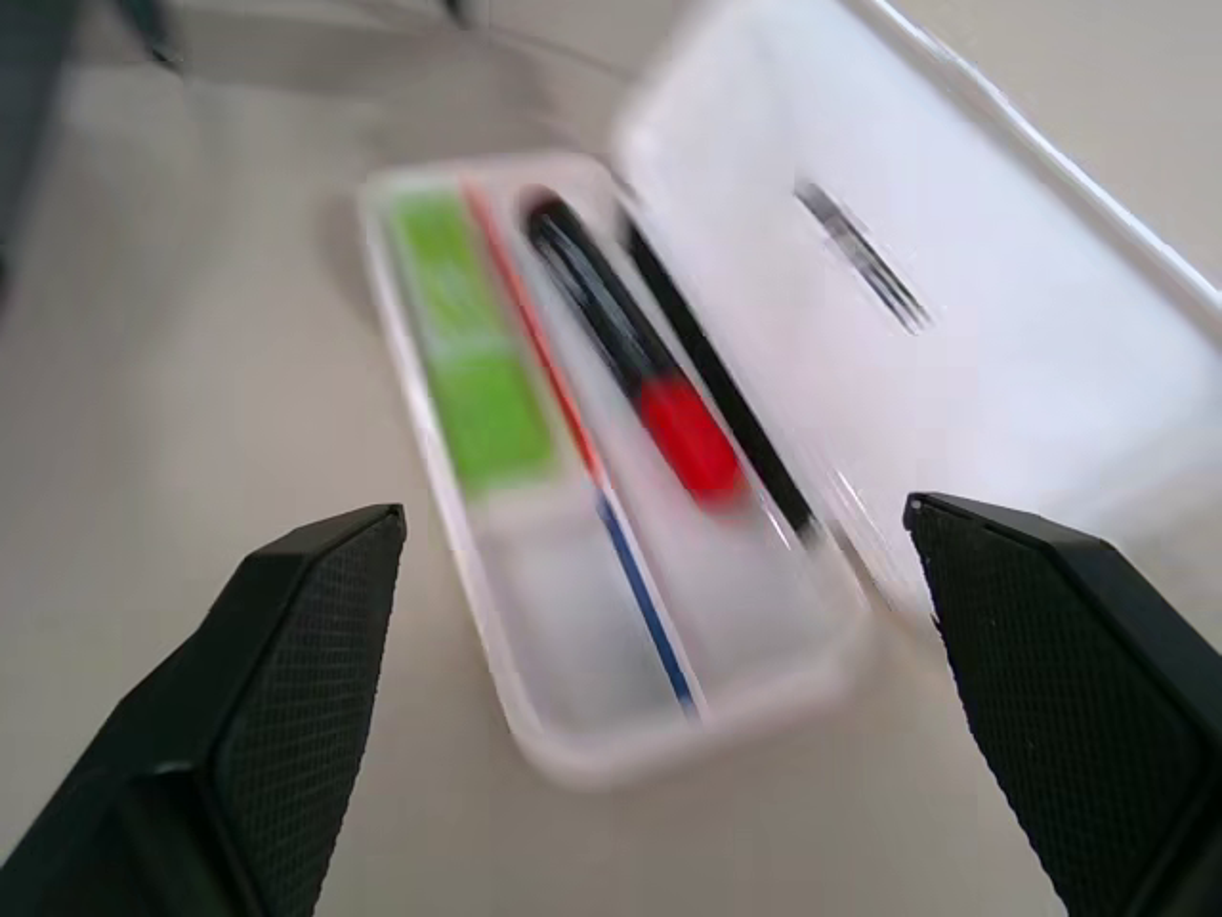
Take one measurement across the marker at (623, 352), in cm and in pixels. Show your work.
Actual size ≈ 1.8 cm
Edges: (605, 364), (655, 333)
Apparent size = √((655 - 605)² + (364 - 333)²) = 59 px
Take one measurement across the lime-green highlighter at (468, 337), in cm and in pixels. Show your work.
Actual size ≈ 2.8 cm
Edges: (422, 353), (508, 325)
Apparent size = √((508 - 422)² + (353 - 325)²) = 90 px
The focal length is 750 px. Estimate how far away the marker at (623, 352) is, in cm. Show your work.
Depth = focal length × actual size / apparent size = 750 × 1.8 / 59 = 22.9 cm
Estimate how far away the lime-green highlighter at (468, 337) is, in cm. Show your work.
Depth = focal length × actual size / apparent size = 750 × 2.8 / 90 = 23.3 cm
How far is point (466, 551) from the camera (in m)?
0.190
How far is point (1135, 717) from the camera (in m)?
0.061
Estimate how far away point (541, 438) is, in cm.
21.4
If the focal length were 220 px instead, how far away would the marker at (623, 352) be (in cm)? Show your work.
Depth = focal length × actual size / apparent size = 220 × 1.8 / 59 = 6.7 cm
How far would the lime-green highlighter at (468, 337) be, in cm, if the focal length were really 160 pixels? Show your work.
Depth = focal length × actual size / apparent size = 160 × 2.8 / 90 = 5.0 cm
